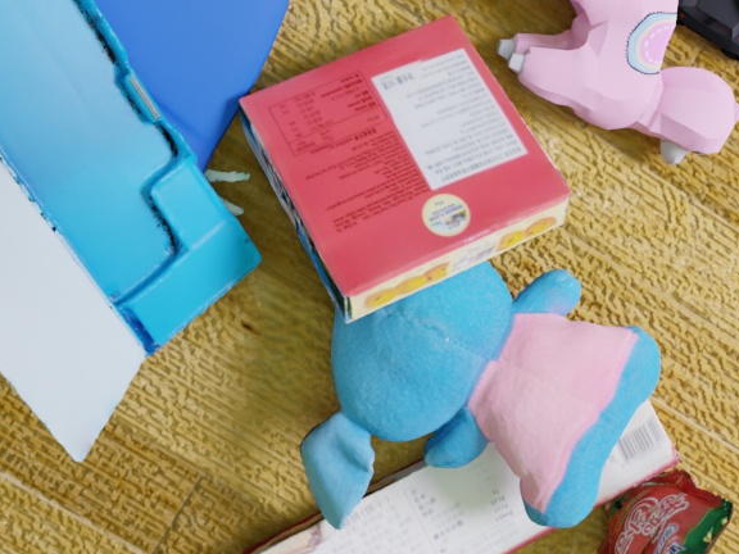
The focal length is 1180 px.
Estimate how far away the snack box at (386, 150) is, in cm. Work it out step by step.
Edges: (289, 215), (516, 108)
Actual size ≈ 14.5 cm
Size in pixels = sqrt((516 - 289)^2 + (215 - 108)^2) = 251 px
Depth = focal length * actual size / size in pixels = 1180 * 14.5 / 251 = 68.2 cm
